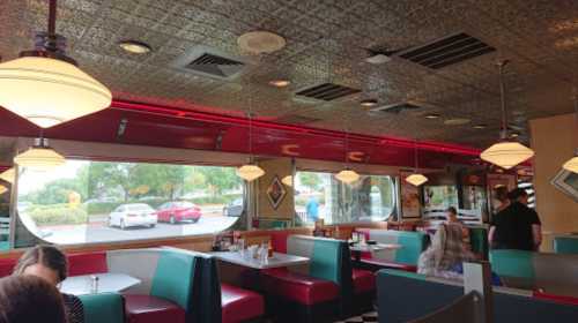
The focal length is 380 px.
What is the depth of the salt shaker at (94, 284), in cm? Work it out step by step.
Opposite edges: (94, 274), (94, 293)
Physical span ≈ 16.1 cm
Apparent span = 293 − 274 = 19 px
Distance = focal length × physical span ÷ apparent span = 380 × 16.1 ÷ 19 = 322.0 cm
